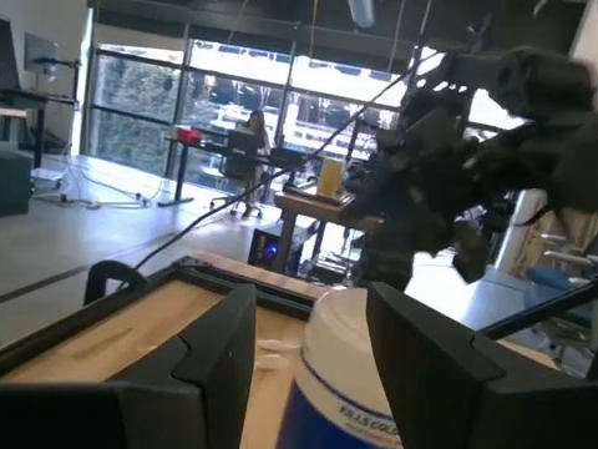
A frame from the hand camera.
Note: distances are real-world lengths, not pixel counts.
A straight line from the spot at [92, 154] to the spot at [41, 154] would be 0.9 meters long.
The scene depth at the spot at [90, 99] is 5.0 meters.
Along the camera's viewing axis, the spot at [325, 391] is 0.2 meters out.
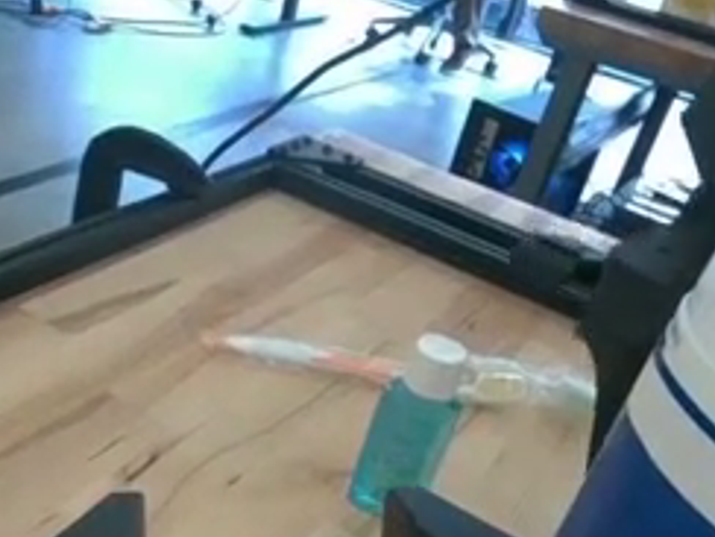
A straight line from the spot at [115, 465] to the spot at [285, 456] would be 0.1 meters long.
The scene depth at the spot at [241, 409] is 0.5 meters.
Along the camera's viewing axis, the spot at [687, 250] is 0.4 meters out.
